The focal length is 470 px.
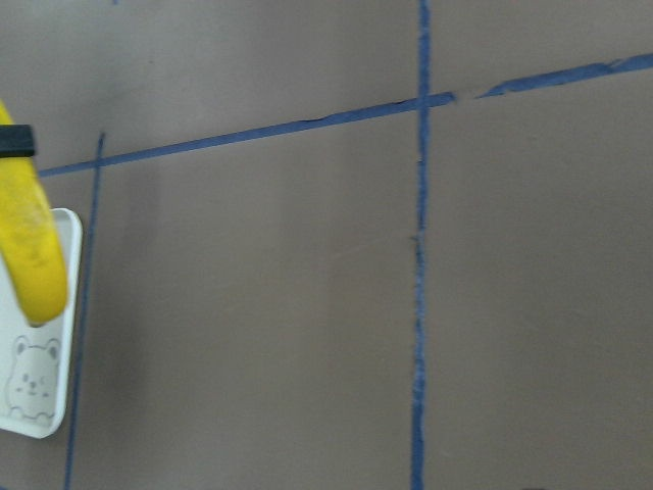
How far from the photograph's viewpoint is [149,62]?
514mm

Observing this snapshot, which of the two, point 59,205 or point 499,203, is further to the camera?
point 59,205

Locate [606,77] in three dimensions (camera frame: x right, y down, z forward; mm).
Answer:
(189, -113, 320)

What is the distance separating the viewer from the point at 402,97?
0.382 metres

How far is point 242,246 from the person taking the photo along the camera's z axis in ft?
1.425

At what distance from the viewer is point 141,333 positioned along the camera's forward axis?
47.7 centimetres

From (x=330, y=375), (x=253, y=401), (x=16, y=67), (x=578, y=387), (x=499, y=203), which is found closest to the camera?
(x=578, y=387)

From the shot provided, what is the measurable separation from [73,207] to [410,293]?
406 millimetres

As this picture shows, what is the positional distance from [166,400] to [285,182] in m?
0.239

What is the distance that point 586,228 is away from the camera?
0.316 meters

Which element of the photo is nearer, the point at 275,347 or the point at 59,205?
the point at 275,347

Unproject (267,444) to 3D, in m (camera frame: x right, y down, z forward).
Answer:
(-0.051, 0.171, 0.402)

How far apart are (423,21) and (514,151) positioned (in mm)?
133

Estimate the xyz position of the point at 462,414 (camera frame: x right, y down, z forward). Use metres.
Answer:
(0.096, 0.122, 0.337)

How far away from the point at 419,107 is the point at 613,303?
197 mm

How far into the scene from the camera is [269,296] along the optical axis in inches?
16.39

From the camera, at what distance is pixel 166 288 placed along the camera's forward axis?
1.539 feet

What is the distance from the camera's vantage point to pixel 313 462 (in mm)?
382

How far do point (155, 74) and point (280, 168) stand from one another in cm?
20.0

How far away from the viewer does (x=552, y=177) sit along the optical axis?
328 millimetres

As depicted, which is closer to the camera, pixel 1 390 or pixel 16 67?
pixel 1 390

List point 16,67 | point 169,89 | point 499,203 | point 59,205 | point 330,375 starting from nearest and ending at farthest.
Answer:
point 499,203, point 330,375, point 169,89, point 59,205, point 16,67

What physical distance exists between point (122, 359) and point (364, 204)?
301 millimetres
